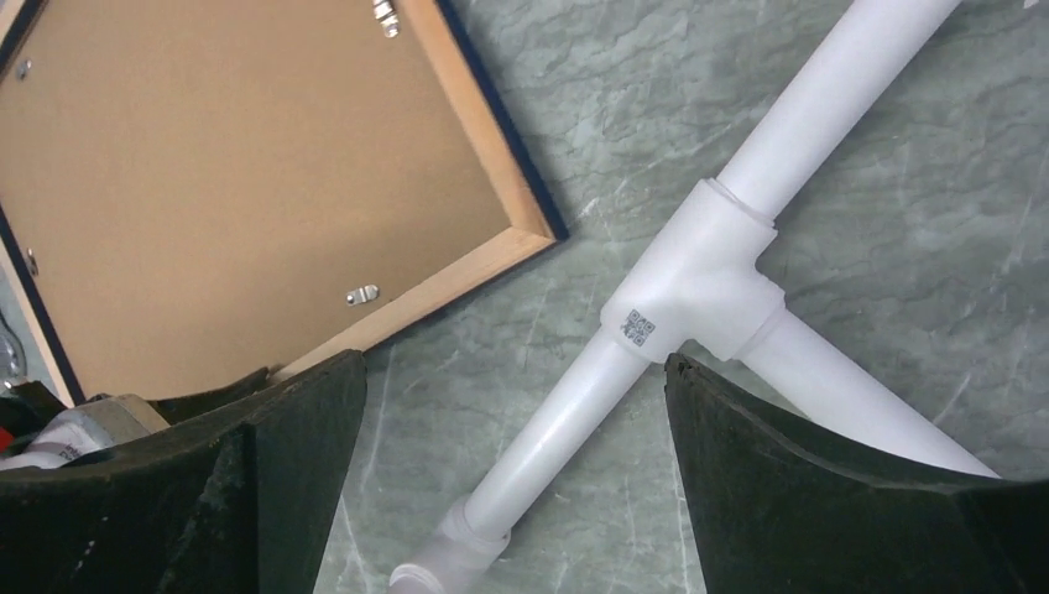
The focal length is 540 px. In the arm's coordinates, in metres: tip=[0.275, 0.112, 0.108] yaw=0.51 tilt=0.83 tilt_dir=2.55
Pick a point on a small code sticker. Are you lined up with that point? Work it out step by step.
Small code sticker: at (638, 328)
Going straight down, the gripper lands at: (599, 318)
Gap right in the image: about 0.017 m
Gap up in the image: about -0.001 m
Image right, in the arm's axes = (cos(yaw), sin(yaw)) = (cos(0.51), sin(0.51)) = (0.873, 0.488)
Image up, in the arm's axes = (-sin(yaw), cos(yaw)) = (-0.488, 0.873)
Move = gap right * image right + gap up * image up = 0.017 * (0.873, 0.488) + (-0.001) * (-0.488, 0.873) = (0.015, 0.007) m
Goal = tip + move = (0.275, 0.112) + (0.015, 0.007) = (0.290, 0.119) m
Distance to move = sqrt(0.015^2 + 0.007^2) = 0.017 m
Lined up (within 0.02 m)? 0.017 < 0.02, so yes
